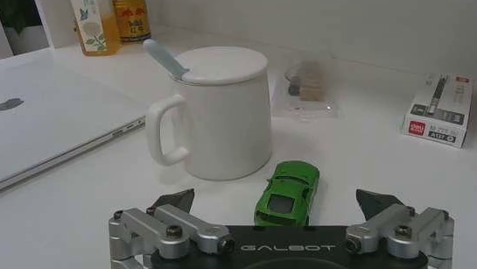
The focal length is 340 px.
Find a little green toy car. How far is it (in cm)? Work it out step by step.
Position in the image: (287, 190)
Opposite edges: (264, 189), (312, 201)
Size in pixels = √((312 - 264)² + (201 - 189)²) = 49 px
Actual size ≈ 3.7 cm
Depth = focal length · actual size / size in pixels = 340 · 3.7 / 49 = 25.7 cm
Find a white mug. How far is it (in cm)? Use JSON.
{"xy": [215, 114], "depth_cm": 27.1}
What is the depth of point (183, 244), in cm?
11.8
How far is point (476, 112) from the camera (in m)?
0.401
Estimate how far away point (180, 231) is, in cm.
12.5
